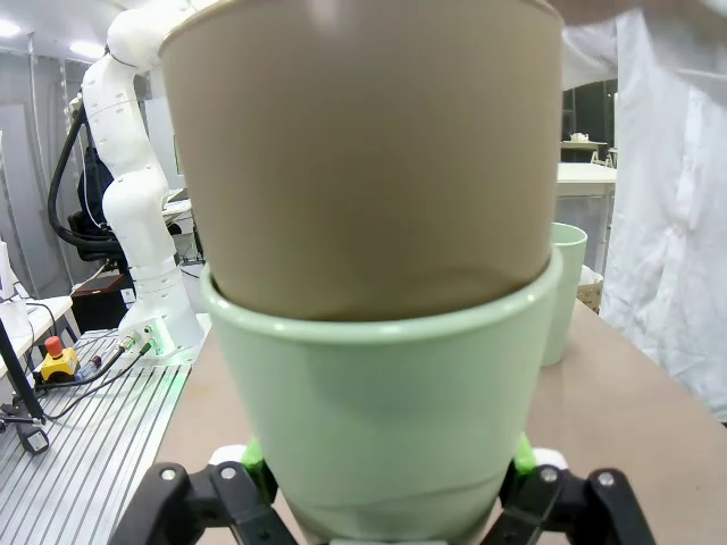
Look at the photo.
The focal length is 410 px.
What's the camera's distance to the mint cup at pixel x=387, y=399?
[1] 0.04m
[2] 0.03m
[3] 0.02m
[4] 0.06m
4
Nearer to camera: the surface at x=465, y=466, or the surface at x=166, y=324?
[1] the surface at x=465, y=466
[2] the surface at x=166, y=324
1
Roughly how far is the mint cup at pixel x=387, y=399 from the surface at x=578, y=464 in the actual scene?
[1] 0.57m
[2] 0.33m
2
i need the depth for the surface at x=91, y=195
[1] 0.40m
[2] 0.71m
[3] 1.25m
[4] 2.22m
4
From the camera's point of view, is the surface at x=158, y=271 or the surface at x=119, y=36 farther away?
[1] the surface at x=119, y=36
[2] the surface at x=158, y=271
2
